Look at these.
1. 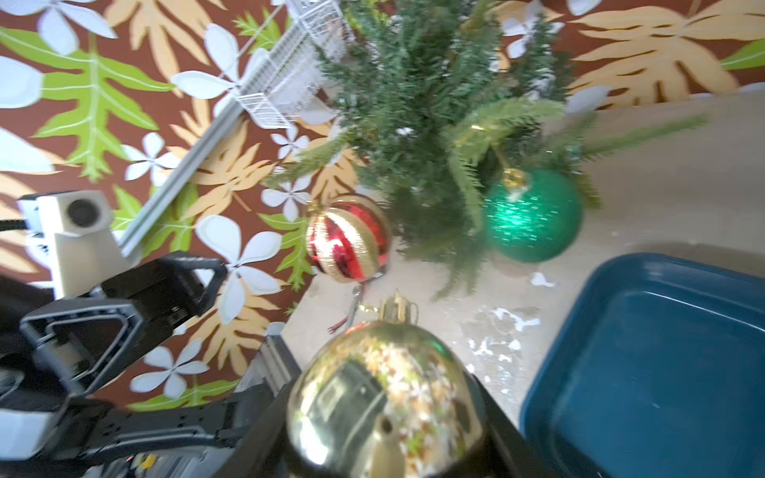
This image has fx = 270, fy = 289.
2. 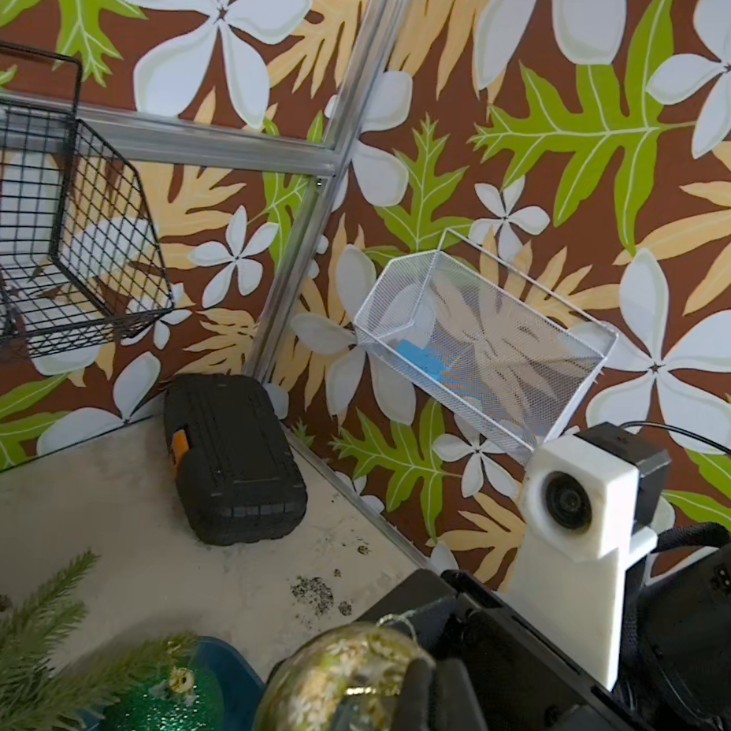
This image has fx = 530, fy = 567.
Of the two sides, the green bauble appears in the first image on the right.
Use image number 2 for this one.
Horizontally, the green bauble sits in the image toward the left.
